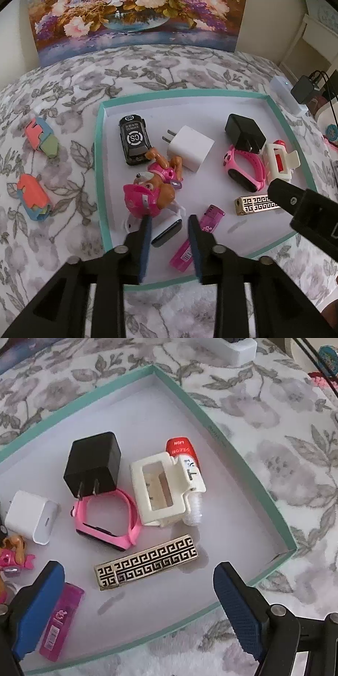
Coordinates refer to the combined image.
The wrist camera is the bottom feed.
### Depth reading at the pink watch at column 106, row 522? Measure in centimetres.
20

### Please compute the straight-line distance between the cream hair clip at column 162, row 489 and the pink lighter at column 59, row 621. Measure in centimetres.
14

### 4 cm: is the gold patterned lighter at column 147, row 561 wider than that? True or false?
False.

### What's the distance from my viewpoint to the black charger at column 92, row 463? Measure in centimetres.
17

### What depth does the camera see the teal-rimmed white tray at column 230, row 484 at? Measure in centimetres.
19

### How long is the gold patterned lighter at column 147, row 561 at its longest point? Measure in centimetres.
8

